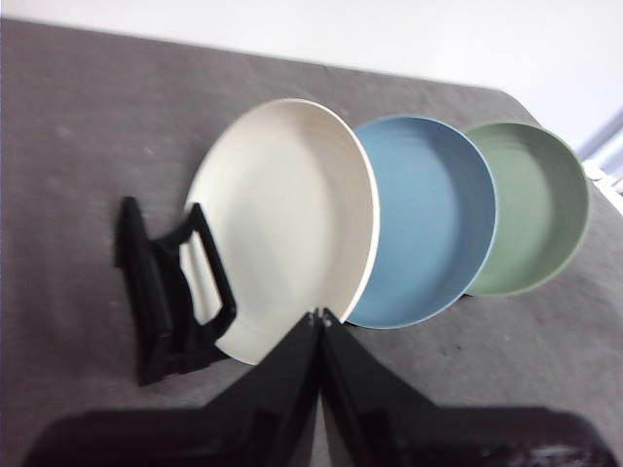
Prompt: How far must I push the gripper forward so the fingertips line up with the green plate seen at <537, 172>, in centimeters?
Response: approximately 37 cm

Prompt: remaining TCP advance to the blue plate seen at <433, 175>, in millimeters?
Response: approximately 294 mm

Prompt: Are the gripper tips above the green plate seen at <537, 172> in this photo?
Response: no

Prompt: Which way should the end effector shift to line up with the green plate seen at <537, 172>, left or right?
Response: right

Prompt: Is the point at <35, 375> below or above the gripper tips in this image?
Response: below

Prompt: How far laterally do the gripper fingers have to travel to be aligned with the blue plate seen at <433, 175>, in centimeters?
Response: right by 11 cm

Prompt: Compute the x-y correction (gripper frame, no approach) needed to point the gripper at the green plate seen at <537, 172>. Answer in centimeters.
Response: right by 24 cm and down by 4 cm

